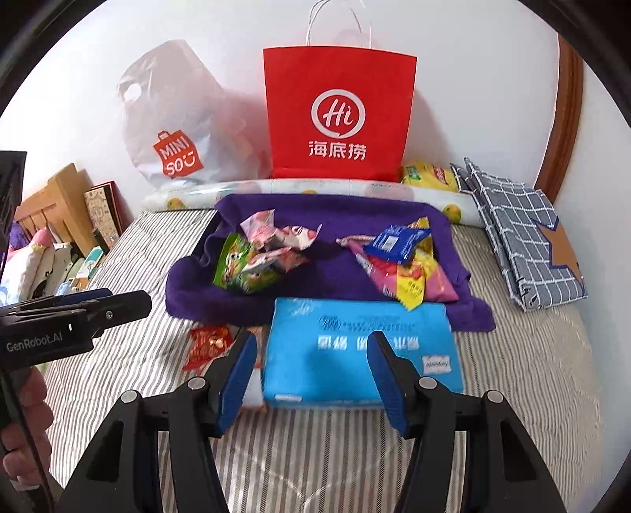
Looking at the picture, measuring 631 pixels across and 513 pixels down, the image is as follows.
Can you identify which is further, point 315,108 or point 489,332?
point 315,108

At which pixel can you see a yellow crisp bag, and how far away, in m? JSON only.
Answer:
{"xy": [430, 174], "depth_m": 0.417}

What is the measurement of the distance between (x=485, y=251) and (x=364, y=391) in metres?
0.342

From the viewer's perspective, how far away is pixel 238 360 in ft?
0.296

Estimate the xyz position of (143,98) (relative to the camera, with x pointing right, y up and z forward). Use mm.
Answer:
(-262, 273, 231)

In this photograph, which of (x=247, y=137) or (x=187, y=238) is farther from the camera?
(x=247, y=137)

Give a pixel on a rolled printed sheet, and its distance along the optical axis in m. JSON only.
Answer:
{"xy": [276, 190], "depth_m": 0.366}

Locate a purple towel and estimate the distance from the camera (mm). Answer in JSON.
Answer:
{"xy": [347, 213], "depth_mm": 367}

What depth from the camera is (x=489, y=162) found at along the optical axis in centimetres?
42.4

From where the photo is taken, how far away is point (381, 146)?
0.345 meters

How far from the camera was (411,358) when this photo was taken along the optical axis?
0.162 metres

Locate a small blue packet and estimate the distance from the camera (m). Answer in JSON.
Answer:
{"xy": [394, 243], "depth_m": 0.239}

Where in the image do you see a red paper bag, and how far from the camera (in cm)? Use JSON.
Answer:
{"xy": [339, 115], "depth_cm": 31.7}

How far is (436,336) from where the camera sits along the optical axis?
0.175 m

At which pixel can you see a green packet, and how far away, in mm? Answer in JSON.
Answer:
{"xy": [237, 268], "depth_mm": 240}

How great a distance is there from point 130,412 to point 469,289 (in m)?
0.300

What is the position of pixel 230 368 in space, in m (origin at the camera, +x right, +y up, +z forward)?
(-0.031, -0.036, 0.084)

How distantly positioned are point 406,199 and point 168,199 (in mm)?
419

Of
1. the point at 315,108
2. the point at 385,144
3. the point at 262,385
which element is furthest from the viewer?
the point at 385,144

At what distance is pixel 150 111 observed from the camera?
26.0 centimetres

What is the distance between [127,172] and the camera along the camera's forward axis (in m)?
0.525

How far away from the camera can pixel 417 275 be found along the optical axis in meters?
0.215

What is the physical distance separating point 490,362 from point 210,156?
1.637 ft
